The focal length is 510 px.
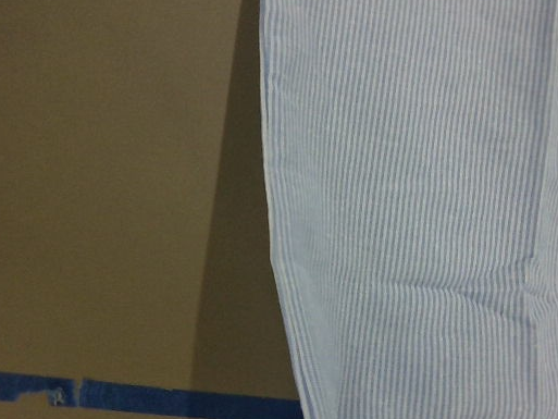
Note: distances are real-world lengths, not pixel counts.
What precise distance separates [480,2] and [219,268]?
0.521 feet

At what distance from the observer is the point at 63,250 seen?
0.184 m

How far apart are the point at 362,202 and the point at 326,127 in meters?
0.034

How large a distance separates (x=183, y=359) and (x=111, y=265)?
44mm

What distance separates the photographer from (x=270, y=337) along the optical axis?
19.6 cm

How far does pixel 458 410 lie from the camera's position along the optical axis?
199 mm

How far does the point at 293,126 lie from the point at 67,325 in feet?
0.369

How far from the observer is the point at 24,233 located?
182 mm

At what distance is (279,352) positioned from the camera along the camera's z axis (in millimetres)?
197

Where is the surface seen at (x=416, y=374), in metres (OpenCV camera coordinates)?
(0.055, 0.066, 0.200)

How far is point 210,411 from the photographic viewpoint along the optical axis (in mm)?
190

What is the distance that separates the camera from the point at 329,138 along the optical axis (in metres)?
0.206

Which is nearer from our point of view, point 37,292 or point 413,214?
point 37,292

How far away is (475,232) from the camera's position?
21.4 centimetres

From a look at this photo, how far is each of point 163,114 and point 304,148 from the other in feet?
0.182

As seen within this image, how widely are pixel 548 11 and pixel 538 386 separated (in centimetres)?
16.2

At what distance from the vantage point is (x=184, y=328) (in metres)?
0.191

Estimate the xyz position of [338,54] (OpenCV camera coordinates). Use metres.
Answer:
(0.024, -0.063, 0.208)

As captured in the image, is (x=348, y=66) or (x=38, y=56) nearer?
(x=38, y=56)

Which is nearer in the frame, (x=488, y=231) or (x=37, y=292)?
(x=37, y=292)

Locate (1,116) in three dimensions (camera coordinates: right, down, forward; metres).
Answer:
(-0.099, -0.033, 0.183)
